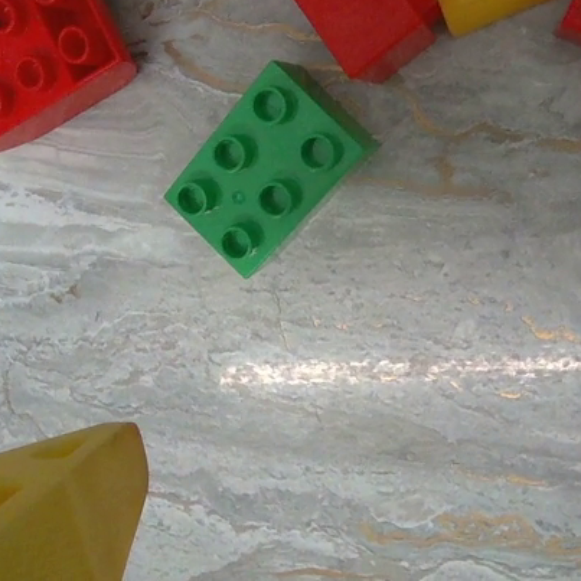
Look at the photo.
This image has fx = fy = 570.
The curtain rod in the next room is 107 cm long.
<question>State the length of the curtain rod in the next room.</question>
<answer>The curtain rod in the next room is 107 cm long.</answer>
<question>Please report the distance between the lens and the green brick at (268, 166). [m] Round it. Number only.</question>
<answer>0.14</answer>
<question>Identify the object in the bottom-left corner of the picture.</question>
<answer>It is a yellow wedge with hollows in it that looks like a piece of toy cheese.</answer>
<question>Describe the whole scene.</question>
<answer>A green toy building brick with round studs lies on a grey marble-patterned surface. Parts of red and yellow toy pieces show along the top edge, and a yellow wedge with hollows, resembling toy cheese, is in the bottom-left corner. A bright streak of reflected light crosses the surface on the right.</answer>
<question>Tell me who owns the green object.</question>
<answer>I can't tell from the photo who owns it.</answer>
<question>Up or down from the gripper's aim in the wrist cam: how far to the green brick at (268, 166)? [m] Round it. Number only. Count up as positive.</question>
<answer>+0.03</answer>
